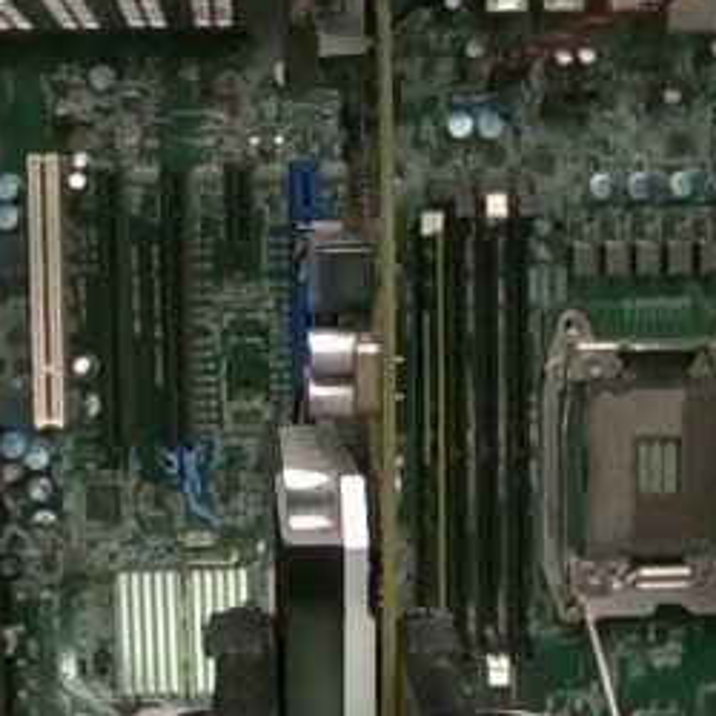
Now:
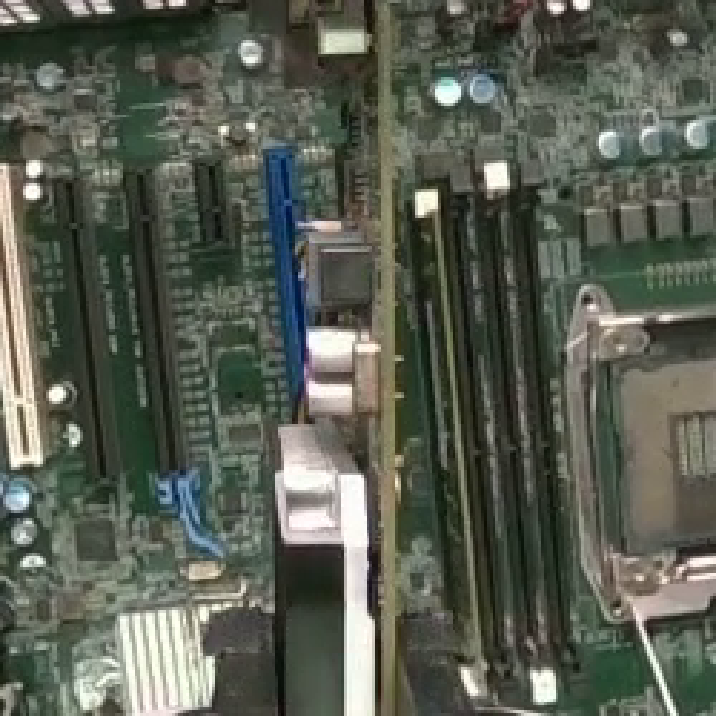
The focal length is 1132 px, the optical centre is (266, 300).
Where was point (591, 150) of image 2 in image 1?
[584, 189]
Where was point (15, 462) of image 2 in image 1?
[39, 423]
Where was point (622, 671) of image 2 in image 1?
[571, 665]
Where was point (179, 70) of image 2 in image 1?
[218, 82]
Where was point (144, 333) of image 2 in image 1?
[165, 318]
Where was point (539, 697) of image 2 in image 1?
[493, 681]
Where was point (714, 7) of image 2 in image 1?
[707, 70]
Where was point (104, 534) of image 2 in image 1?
[112, 497]
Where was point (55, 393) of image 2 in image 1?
[80, 365]
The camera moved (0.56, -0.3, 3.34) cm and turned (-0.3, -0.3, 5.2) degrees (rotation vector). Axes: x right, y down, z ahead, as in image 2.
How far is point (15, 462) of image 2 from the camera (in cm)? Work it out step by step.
Same point in image 1: (39, 423)
Lens distortion: small
Corrected for the turn = (39, 423) rotated by (0.3, 0.3, -5.2) degrees = (57, 437)
Shift in x = 57 - 15 = 42 px
Pixels from centre = 57 - 266 = -209 px
Depth = (focal length × move right - pixels from centre × move ahead) / shift = (1132 × 0.56 - (-209) × 3.34) / 42 = (633.92 - (-698.06)) / 42 = 1331.98 / 42 = 31.7 cm
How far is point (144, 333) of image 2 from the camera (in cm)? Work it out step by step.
Same point in image 1: (165, 318)
Lens distortion: small
Corrected for the turn = (165, 318) rotated by (0.3, 0.3, -5.2) degrees = (173, 321)
Shift in x = 173 - 144 = 29 px
Pixels from centre = 173 - 266 = -93 px
Depth = (focal length × move right - pixels from centre × move ahead) / shift = (1132 × 0.56 - (-93) × 3.34) / 29 = (633.92 - (-310.62)) / 29 = 944.54 / 29 = 32.6 cm
